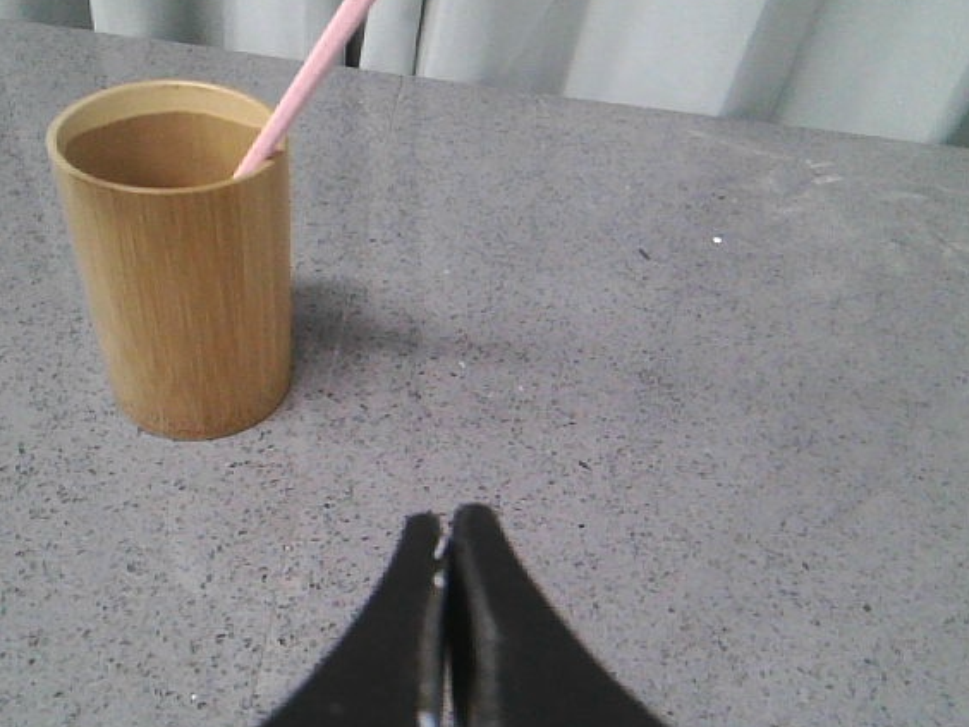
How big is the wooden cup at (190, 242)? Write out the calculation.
Actual size ≈ 14.6 cm
Opposite edges: (149, 83), (238, 429)
Size in pixels = √((238 − 149)² + (429 − 83)²) = 357 px
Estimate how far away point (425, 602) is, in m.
0.087
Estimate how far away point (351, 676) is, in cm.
7.4
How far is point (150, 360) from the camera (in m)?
0.333
